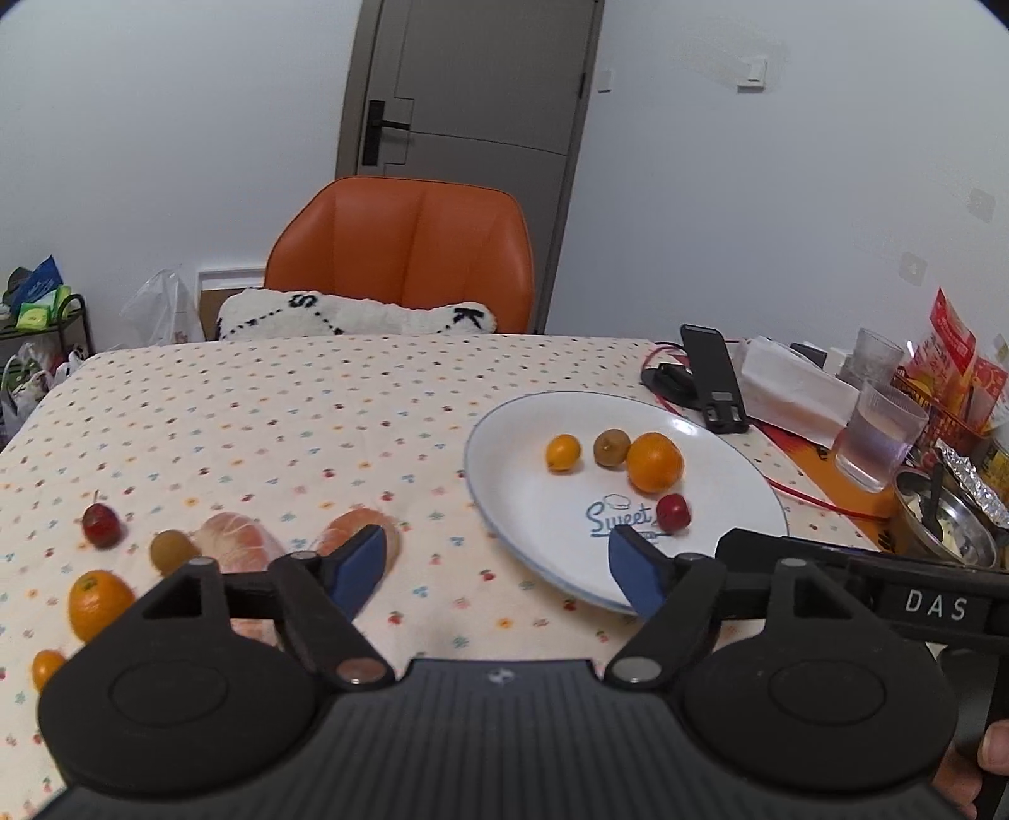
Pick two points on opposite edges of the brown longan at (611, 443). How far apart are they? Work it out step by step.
Physical span ≈ 2.9 cm
Edges: (603, 467), (617, 429)
Span in pixels = √((617 - 603)² + (467 - 429)²) = 40 px
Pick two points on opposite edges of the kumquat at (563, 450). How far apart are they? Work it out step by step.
Physical span ≈ 2.6 cm
Edges: (563, 434), (563, 473)
Span in pixels = 473 - 434 = 39 px
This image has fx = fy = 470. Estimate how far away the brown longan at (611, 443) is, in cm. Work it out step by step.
Distance from the camera = focal length · physical span / span in pixels = 470 · 2.9 / 40 = 34.1 cm
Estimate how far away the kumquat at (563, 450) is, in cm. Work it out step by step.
Distance from the camera = focal length · physical span / span in pixels = 470 · 2.6 / 39 = 31.3 cm
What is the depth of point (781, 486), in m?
0.339
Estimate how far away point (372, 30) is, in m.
1.112
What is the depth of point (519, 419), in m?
0.322
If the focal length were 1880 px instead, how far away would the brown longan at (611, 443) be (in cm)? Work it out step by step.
Distance from the camera = focal length · physical span / span in pixels = 1880 · 2.9 / 40 = 136.3 cm
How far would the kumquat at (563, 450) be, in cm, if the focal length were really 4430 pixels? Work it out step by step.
Distance from the camera = focal length · physical span / span in pixels = 4430 · 2.6 / 39 = 295.3 cm
